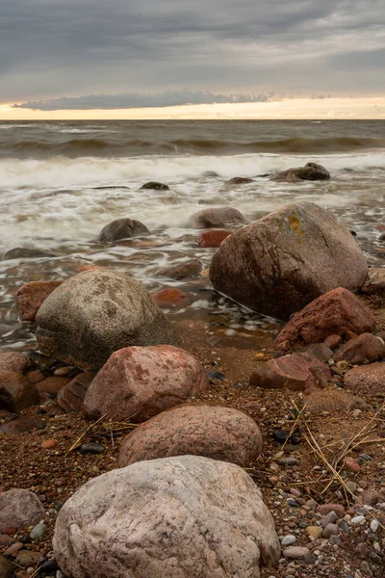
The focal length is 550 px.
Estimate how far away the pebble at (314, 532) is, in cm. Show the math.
Edges: (305, 529), (322, 529)
Physical span ≈ 6.6 cm
Span in the image = 322 - 305 = 17 px
Depth = focal length × physical span / span in the image = 550 × 6.6 / 17 = 213.5 cm
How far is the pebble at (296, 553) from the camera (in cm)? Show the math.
Edges: (282, 553), (309, 553)
Physical span ≈ 9.9 cm
Span in the image = 309 - 282 = 27 px
Depth = focal length × physical span / span in the image = 550 × 9.9 / 27 = 201.7 cm
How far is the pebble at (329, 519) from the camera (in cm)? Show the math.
Edges: (320, 524), (336, 514)
Physical span ≈ 7.5 cm
Span in the image = √((336 - 320)² + (524 - 514)²) = 19 px
Depth = focal length × physical span / span in the image = 550 × 7.5 / 19 = 217.1 cm
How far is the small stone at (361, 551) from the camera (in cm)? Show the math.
Edges: (361, 542), (361, 559)
Physical span ≈ 5.9 cm
Span in the image = 559 - 542 = 17 px
Depth = focal length × physical span / span in the image = 550 × 5.9 / 17 = 190.9 cm
